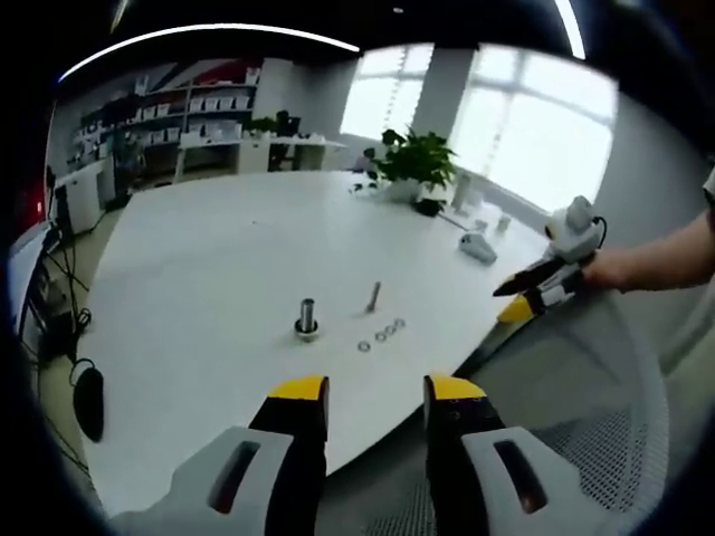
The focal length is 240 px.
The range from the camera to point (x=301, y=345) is 0.32 metres.
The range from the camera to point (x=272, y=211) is 0.67 metres.
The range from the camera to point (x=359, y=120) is 3.43 metres.
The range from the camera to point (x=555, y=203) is 1.80 metres.
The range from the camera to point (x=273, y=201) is 0.74 metres.
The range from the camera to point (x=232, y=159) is 2.80 metres.
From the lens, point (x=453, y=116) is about 2.23 metres away.
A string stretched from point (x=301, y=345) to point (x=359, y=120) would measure 4.13 metres.
